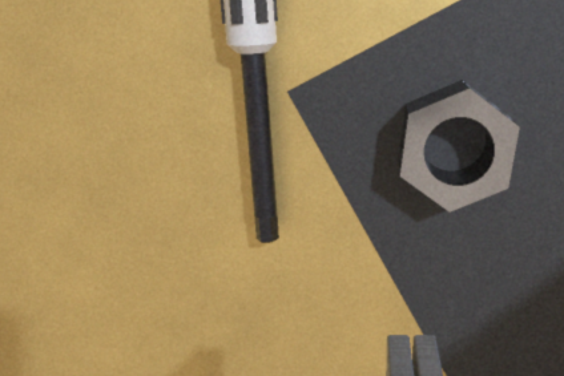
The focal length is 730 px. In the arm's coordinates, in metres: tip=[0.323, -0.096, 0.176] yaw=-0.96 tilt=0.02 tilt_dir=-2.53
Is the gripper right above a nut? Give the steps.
Nut: pixel (472, 176)
Spot straight below the gripper: (389, 185)
Offset right in the image ≈ 0.030 m
Offset up in the image ≈ 0.007 m
Image right, in the arm's axes = (cos(yaw), sin(yaw)) = (cos(-0.96), sin(-0.96)) = (0.574, -0.819)
Image up, in the arm's axes = (-sin(yaw), cos(yaw)) = (0.819, 0.574)
Move = offset right · image right + offset up · image up = 0.030 · (0.574, -0.819) + 0.007 · (0.819, 0.574) = (0.023, -0.021) m
Target = tip + move = (0.323, -0.096) + (0.023, -0.021) = (0.346, -0.117) m
Length of the move = √(0.023² + (-0.021)²) = 0.031 m
Lined up (within 0.02 m)? 0.031 ≥ 0.02, so no
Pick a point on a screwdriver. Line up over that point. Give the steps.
Screwdriver: pixel (250, 31)
Spot straight below the gripper: (389, 185)
Offset right in the image ≈ -0.048 m
Offset up in the image ≈ 0.059 m
Image right, in the arm's axes = (cos(yaw), sin(yaw)) = (cos(-0.96), sin(-0.96)) = (0.574, -0.819)
Image up, in the arm's axes = (-sin(yaw), cos(yaw)) = (0.819, 0.574)
Move = offset right · image right + offset up · image up = -0.048 · (0.574, -0.819) + 0.059 · (0.819, 0.574) = (0.021, 0.073) m
Target = tip + move = (0.323, -0.096) + (0.021, 0.073) = (0.344, -0.023) m
Length of the move = √(0.021² + 0.073²) = 0.076 m
Lined up before moving (within 0.02 m)? 0.076 ≥ 0.02, so no
